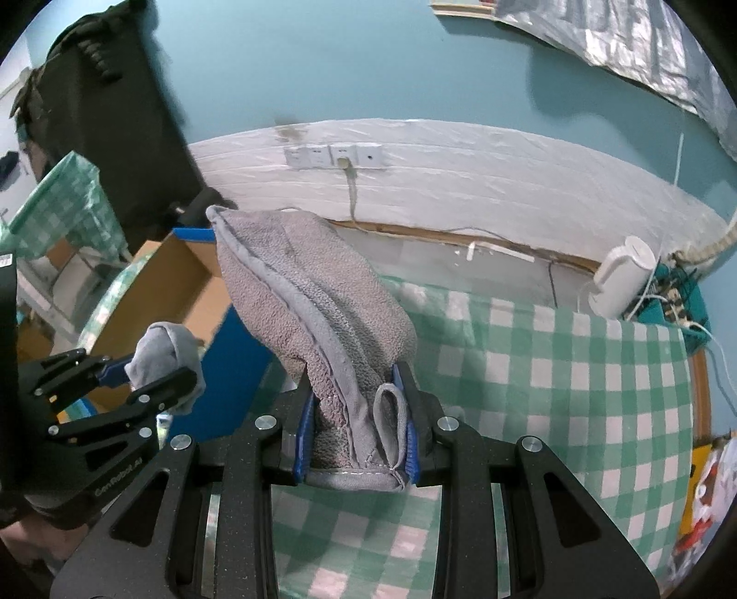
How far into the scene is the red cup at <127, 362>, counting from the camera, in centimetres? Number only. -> Red cup not found.
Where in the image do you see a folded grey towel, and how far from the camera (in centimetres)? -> <313, 295>, 12.5 cm
